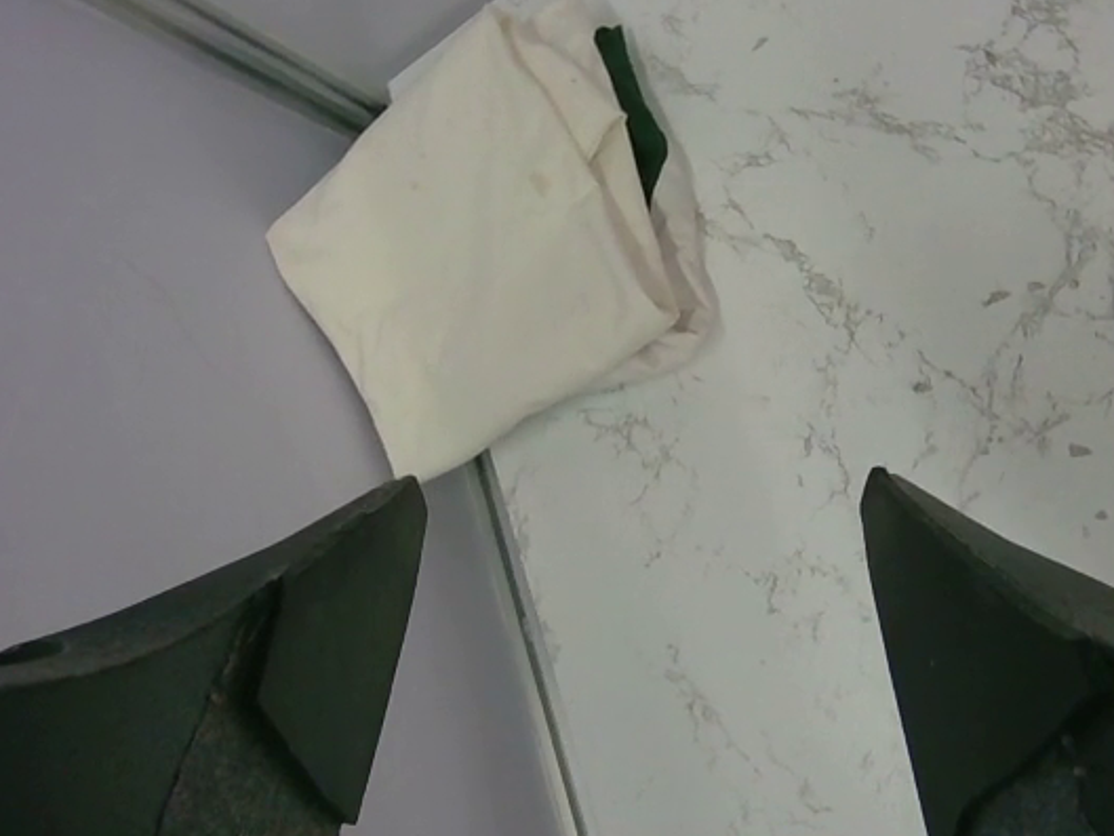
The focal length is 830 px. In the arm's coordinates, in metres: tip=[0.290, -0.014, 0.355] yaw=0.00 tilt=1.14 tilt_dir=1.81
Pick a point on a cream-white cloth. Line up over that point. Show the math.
Cream-white cloth: at (483, 266)
Going straight down, the gripper lands at: (945, 536)
Gap right in the picture ≈ -0.256 m
Gap up in the picture ≈ 0.173 m
Picture right, in the arm's axes = (cos(yaw), sin(yaw)) = (cos(0.00), sin(0.00)) = (1.000, 0.000)
Picture up, in the arm's axes = (-sin(yaw), cos(yaw)) = (0.000, 1.000)
Move = gap right × picture right + gap up × picture up = -0.256 × (1.000, 0.000) + 0.173 × (0.000, 1.000) = (-0.256, 0.173) m
New position = tip + move = (0.290, -0.014) + (-0.256, 0.173) = (0.034, 0.159) m
Length of the move = √((-0.256)² + 0.173²) = 0.309 m
Lined up before moving (within 0.02 m)? 0.309 ≥ 0.02, so no
